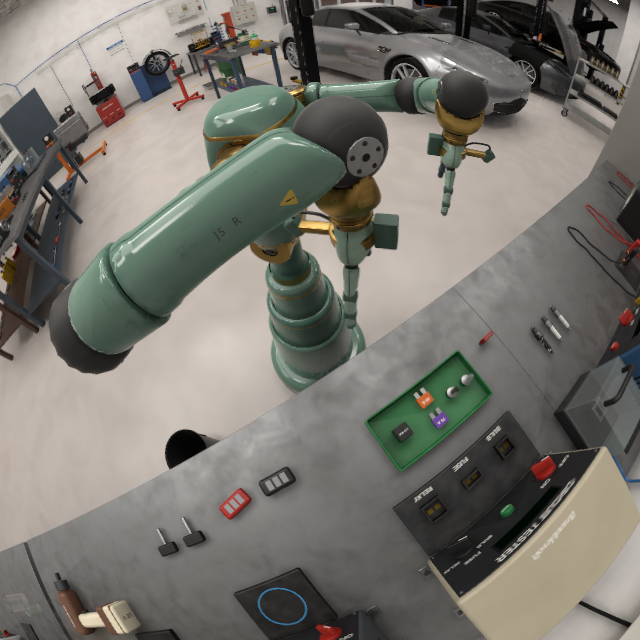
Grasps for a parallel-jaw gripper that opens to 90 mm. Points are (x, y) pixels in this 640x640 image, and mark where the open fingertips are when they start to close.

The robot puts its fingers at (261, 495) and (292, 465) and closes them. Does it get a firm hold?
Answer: Yes

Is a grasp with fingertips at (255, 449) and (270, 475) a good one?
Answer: No

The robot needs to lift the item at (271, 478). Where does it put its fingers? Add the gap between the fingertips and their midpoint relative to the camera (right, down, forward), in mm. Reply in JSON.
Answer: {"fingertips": [[268, 468], [284, 495]], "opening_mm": 60, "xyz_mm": [-82, 306, 487]}

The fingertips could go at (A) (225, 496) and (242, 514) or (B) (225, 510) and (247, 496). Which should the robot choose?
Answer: A

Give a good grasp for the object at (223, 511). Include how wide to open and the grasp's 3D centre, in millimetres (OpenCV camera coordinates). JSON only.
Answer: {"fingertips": [[226, 492], [246, 514]], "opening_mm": 59, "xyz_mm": [-162, 357, 472]}

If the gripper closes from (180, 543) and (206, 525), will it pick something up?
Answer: Yes

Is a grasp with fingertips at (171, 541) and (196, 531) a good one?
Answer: No

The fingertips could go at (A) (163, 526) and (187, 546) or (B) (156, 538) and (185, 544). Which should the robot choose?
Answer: B

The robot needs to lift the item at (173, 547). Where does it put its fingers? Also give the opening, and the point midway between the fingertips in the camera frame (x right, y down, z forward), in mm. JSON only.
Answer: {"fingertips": [[167, 560], [169, 534]], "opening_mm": 70, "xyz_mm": [-325, 488, 429]}

